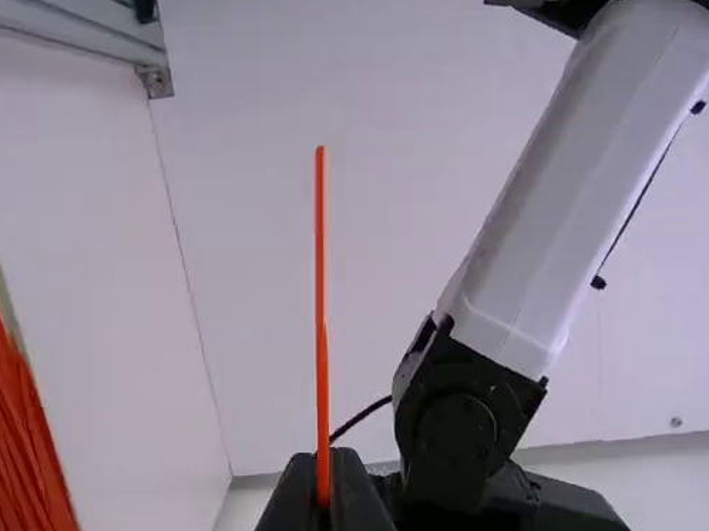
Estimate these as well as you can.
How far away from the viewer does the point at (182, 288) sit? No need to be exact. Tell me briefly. Looks like 800 mm.
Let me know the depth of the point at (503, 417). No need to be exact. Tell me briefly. Approximately 260 mm.
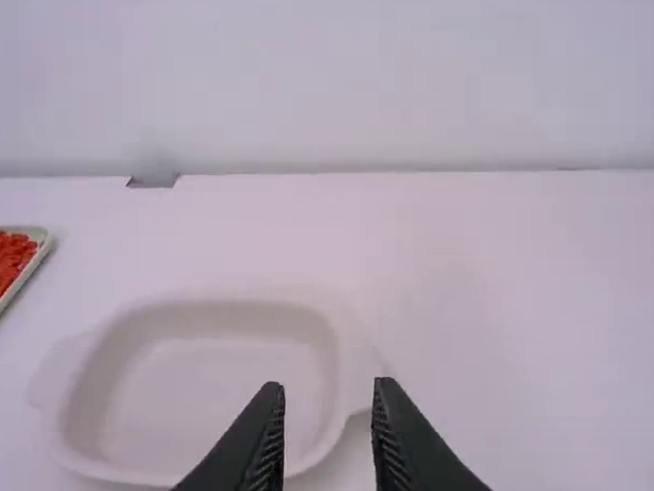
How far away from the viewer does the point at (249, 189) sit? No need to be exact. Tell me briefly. Looks like 537 mm.
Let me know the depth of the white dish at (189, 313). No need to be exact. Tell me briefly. Approximately 340 mm.
